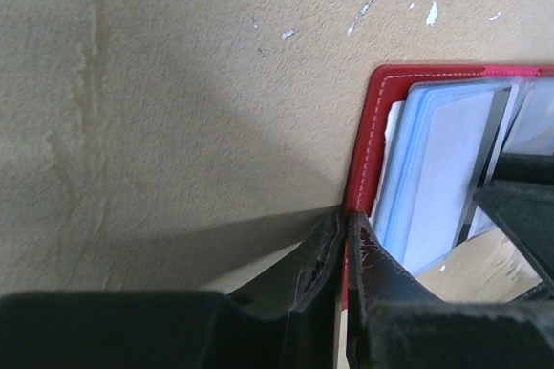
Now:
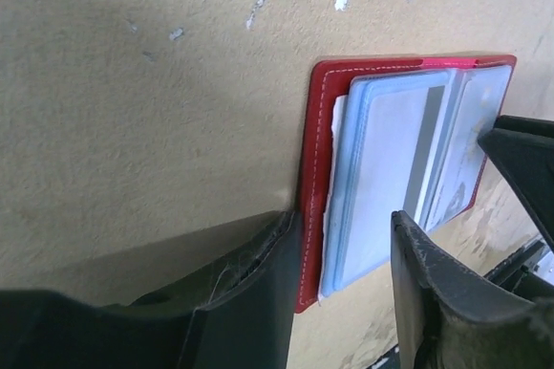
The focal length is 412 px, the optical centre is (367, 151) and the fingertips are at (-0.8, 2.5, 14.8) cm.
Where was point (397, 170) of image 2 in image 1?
[449, 181]
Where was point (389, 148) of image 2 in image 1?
[444, 158]
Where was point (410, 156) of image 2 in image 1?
[468, 168]
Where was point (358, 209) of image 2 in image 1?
[405, 217]
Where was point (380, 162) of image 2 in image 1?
[432, 173]
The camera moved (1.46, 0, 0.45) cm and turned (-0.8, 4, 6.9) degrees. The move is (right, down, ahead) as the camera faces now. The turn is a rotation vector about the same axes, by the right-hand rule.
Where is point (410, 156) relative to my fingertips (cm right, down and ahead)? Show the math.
Match in image 1: (468, 168)
Lens distortion: small
Corrected for the turn = (468, 168) rotated by (0.8, -4, -6.9) degrees = (439, 152)
Disparity in x = 439 - 410 = 29 px
Pixels from centre = 439 - 367 = 72 px
Depth = (focal length * move right - pixels from centre * move ahead) / disparity = (412 * 1.46 - 72 * 0.45) / 29 = (601.52 - 32.4) / 29 = 569.12 / 29 = 19.6 cm
Right of the camera = (x - centre x) * depth / focal length = (410 - 367) * 19.6 / 412 = 2.0 cm
Down from the camera = (y - centre y) * depth / focal length = (156 - 151) * 19.6 / 412 = 0.2 cm
From the fingertips = (right, down, depth) - fingertips = (2.0, 0.2, 19.6) - (-0.8, 2.5, 14.8) = (2.8, -2.3, 4.8) cm
Would the fingertips close on that exact spot? no
